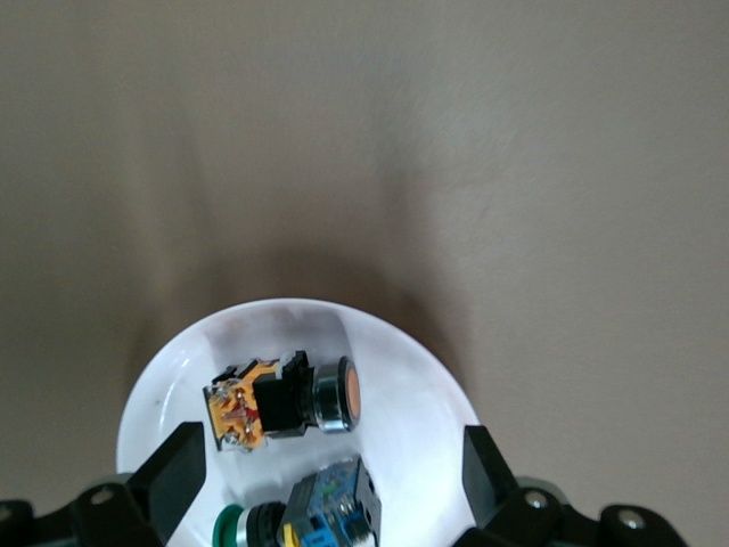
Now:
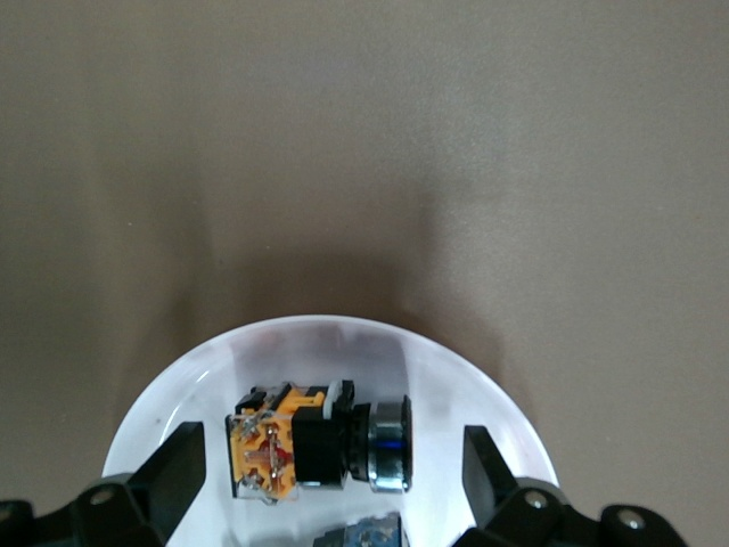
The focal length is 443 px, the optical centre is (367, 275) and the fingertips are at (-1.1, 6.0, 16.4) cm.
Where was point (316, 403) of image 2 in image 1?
[272, 370]
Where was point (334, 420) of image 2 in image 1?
[285, 379]
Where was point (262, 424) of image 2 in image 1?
[232, 390]
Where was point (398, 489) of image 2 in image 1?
[341, 429]
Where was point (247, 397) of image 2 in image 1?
[222, 372]
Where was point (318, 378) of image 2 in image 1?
[278, 352]
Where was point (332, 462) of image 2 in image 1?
[289, 413]
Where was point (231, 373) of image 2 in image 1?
[209, 355]
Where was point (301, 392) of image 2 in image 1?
[264, 364]
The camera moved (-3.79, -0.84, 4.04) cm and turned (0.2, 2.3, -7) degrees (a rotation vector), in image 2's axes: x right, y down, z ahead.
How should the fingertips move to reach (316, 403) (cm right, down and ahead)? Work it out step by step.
Same point in image 1: (272, 370)
Lens distortion: small
With the camera's turn undone = (272, 370) rotated by (-0.2, -2.3, 7) degrees = (242, 359)
Parallax in x = 242 - 316 = -74 px
Pixels from centre = 242 - 367 = -125 px
Depth = (focal length * move right - pixels from centre * move ahead) / parallax = (443 * (-3.79) - (-125) * 4.04) / (-74) = (-1678.97 - (-505)) / (-74) = -1173.97 / (-74) = 15.9 cm
Right of the camera = (x - centre x) * depth / focal length = (316 - 367) * 15.9 / 443 = -1.8 cm
Down from the camera = (y - centre y) * depth / focal length = (403 - 275) * 15.9 / 443 = 4.6 cm
From the fingertips = (right, down, depth) - fingertips = (-1.8, 4.6, 15.9) - (-1.1, 6.0, 16.4) = (-0.7, -1.4, -0.5) cm
If I closed now, would that point be between the fingertips? maybe
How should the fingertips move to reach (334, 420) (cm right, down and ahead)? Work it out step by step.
Same point in image 1: (285, 379)
Lens distortion: small
With the camera's turn undone = (285, 379) rotated by (-0.2, -2.3, 7) degrees = (254, 370)
Parallax in x = 254 - 334 = -80 px
Pixels from centre = 254 - 367 = -113 px
Depth = (focal length * move right - pixels from centre * move ahead) / parallax = (443 * (-3.79) - (-113) * 4.04) / (-80) = (-1678.97 - (-456.52)) / (-80) = -1222.45 / (-80) = 15.3 cm
Right of the camera = (x - centre x) * depth / focal length = (334 - 367) * 15.3 / 443 = -1.1 cm
Down from the camera = (y - centre y) * depth / focal length = (420 - 275) * 15.3 / 443 = 5.0 cm
From the fingertips = (right, down, depth) - fingertips = (-1.1, 5.0, 15.3) - (-1.1, 6.0, 16.4) = (0.0, -1.0, -1.1) cm
If I closed now, would that point be between the fingertips? maybe
